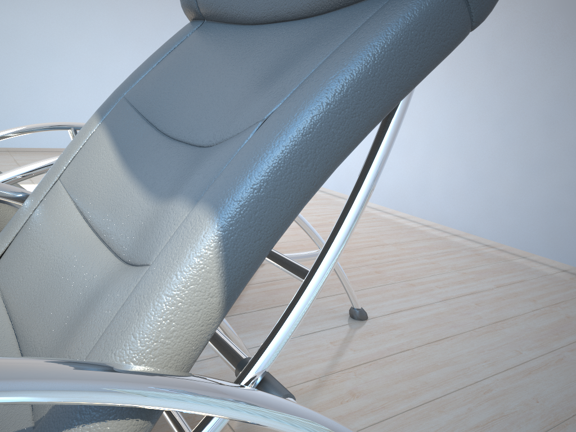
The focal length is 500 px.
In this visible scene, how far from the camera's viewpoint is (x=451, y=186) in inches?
135

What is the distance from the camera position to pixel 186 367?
0.49 meters

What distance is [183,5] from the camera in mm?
1062

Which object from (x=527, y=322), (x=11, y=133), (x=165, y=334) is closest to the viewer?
(x=165, y=334)

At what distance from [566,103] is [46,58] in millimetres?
5066

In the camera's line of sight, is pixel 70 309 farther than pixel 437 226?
No

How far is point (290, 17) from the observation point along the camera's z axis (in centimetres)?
80

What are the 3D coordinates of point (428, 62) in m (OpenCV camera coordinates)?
(0.15, -0.17, 0.55)

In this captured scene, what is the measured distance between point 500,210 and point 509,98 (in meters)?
0.69

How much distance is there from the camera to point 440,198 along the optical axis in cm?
353

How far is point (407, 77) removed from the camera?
0.54 meters

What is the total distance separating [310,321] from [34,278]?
4.14 ft

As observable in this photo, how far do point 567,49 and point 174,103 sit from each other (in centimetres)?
266

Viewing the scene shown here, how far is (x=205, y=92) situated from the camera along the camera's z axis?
816 mm

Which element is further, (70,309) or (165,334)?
(70,309)

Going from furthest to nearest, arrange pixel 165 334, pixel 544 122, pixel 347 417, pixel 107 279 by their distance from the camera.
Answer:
1. pixel 544 122
2. pixel 347 417
3. pixel 107 279
4. pixel 165 334

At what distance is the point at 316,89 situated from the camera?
1.68ft

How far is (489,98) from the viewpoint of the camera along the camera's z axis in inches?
124

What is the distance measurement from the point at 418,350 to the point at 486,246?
168 centimetres

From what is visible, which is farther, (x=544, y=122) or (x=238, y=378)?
(x=544, y=122)

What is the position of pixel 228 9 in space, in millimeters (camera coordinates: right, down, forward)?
(-112, -388, 938)

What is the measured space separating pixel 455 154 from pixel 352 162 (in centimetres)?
105

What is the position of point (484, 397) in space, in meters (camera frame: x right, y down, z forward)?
(0.60, 0.55, 1.51)
